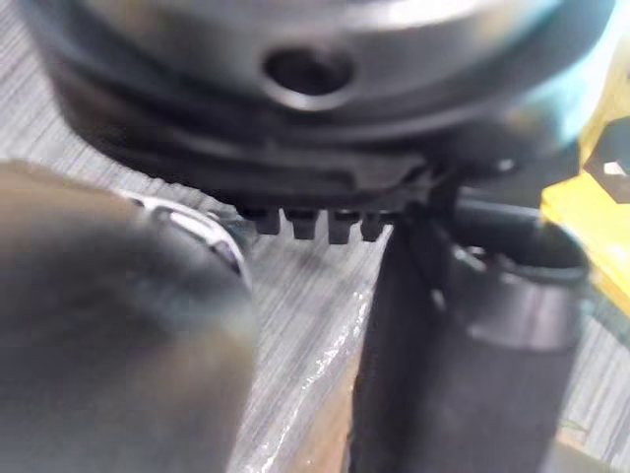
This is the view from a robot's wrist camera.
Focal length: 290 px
Guess how far pixel (8, 421) is from the lens. Answer in centimetres. Round it. 5
Say the depth of pixel (460, 452). Answer in centimetres. Round it. 5
For pixel (238, 182) and pixel (31, 139), which is farther from the camera? pixel (31, 139)
Tell me the distance from the viewpoint to pixel (332, 421). Answer in centimetres. Round it. 56
Please tell me the depth of pixel (8, 315) as seen from the camera. Answer in centimetres. Round it. 6
How far away does pixel (390, 136) sit from the point where this was shot, in centimetres? Round it. 5
What distance is there between pixel (460, 452) and pixel (238, 182), in centimetres? Round it. 7
